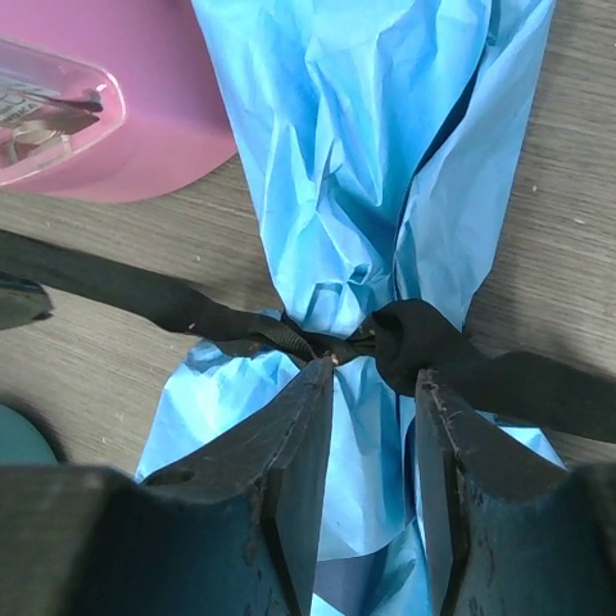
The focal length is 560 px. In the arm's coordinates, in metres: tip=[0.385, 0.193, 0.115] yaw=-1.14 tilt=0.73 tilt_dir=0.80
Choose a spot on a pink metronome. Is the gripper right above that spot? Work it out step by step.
Pink metronome: pixel (49, 96)
Going straight down, the gripper lands at: (386, 358)
Error right in the image ~ -0.117 m
Error up in the image ~ 0.079 m
Image right, in the arm's axes = (cos(yaw), sin(yaw)) = (cos(-1.14), sin(-1.14)) = (0.418, -0.909)
Image up, in the arm's axes = (-sin(yaw), cos(yaw)) = (0.909, 0.418)
Move = error right * image right + error up * image up = -0.117 * (0.418, -0.909) + 0.079 * (0.909, 0.418) = (0.023, 0.139) m
New position = tip + move = (0.385, 0.193) + (0.023, 0.139) = (0.408, 0.332) m
Length of the move = sqrt(0.023**2 + 0.139**2) = 0.141 m
Lined up (within 0.02 m)? 0.141 >= 0.02, so no
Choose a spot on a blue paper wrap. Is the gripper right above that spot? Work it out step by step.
Blue paper wrap: pixel (347, 76)
Going straight down, the gripper lands at: (386, 358)
Error right in the image ~ -0.012 m
Error up in the image ~ 0.079 m
Image right, in the arm's axes = (cos(yaw), sin(yaw)) = (cos(-1.14), sin(-1.14)) = (0.418, -0.909)
Image up, in the arm's axes = (-sin(yaw), cos(yaw)) = (0.909, 0.418)
Move = error right * image right + error up * image up = -0.012 * (0.418, -0.909) + 0.079 * (0.909, 0.418) = (0.067, 0.044) m
New position = tip + move = (0.385, 0.193) + (0.067, 0.044) = (0.452, 0.237) m
Length of the move = sqrt(0.067**2 + 0.044**2) = 0.080 m
Lined up (within 0.02 m)? 0.080 >= 0.02, so no
